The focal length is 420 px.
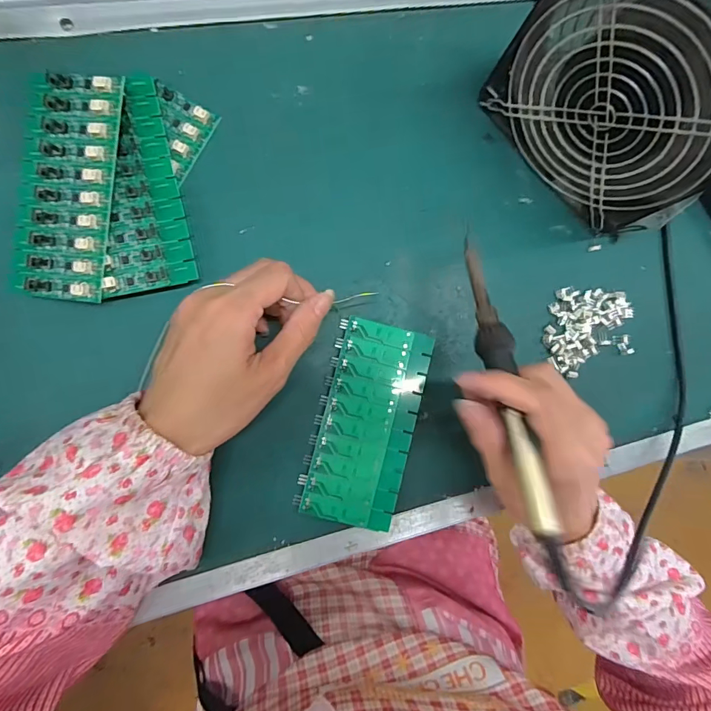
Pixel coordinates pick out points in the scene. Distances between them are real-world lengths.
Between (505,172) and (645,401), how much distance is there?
0.706ft

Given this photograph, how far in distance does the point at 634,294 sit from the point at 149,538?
381mm

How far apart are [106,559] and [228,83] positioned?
305 mm

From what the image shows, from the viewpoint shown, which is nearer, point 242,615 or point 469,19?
point 469,19

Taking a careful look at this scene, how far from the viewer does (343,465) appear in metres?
0.289

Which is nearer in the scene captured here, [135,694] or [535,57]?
[535,57]

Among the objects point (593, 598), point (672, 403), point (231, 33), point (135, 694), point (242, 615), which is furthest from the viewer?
point (135, 694)

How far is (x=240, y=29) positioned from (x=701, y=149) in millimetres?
307

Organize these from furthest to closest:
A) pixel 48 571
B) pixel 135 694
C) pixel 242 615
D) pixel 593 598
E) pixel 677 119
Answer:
pixel 135 694 > pixel 242 615 > pixel 593 598 > pixel 677 119 > pixel 48 571

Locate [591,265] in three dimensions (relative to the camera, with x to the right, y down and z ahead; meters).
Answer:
(0.191, -0.072, 0.337)

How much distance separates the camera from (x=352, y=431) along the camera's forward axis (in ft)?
0.954

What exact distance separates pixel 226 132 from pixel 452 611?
1.498 feet

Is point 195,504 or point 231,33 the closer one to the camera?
point 195,504

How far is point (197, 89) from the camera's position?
29.3cm

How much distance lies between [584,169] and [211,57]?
0.275 meters

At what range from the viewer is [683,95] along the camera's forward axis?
0.223 meters

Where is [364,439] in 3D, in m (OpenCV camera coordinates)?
(0.007, 0.059, 0.292)

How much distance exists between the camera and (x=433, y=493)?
0.305 meters

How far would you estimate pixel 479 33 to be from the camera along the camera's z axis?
0.313 m

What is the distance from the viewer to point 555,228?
1.087ft

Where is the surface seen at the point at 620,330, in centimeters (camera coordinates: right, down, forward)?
(21.4, -1.9, 33.6)

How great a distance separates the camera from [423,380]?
0.297m

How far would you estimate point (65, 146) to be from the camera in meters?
0.263
